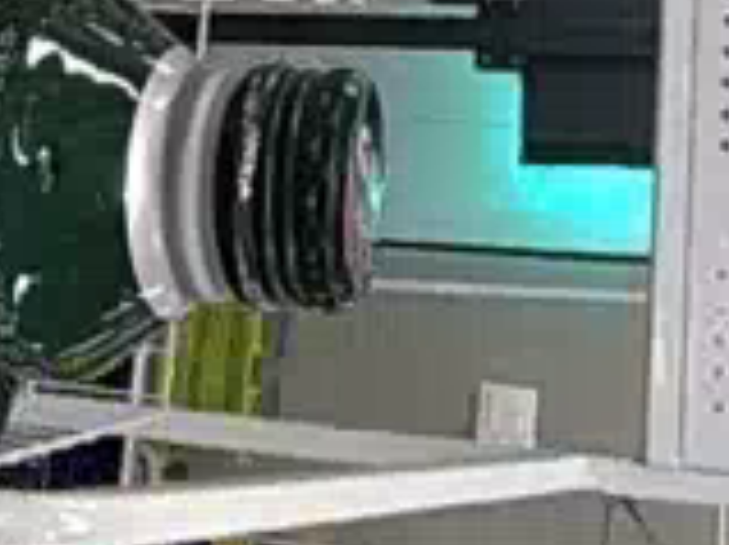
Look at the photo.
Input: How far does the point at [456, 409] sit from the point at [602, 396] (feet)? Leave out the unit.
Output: 1.0
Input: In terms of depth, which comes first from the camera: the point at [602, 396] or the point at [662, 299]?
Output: point at [662, 299]
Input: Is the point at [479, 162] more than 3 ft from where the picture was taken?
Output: Yes.
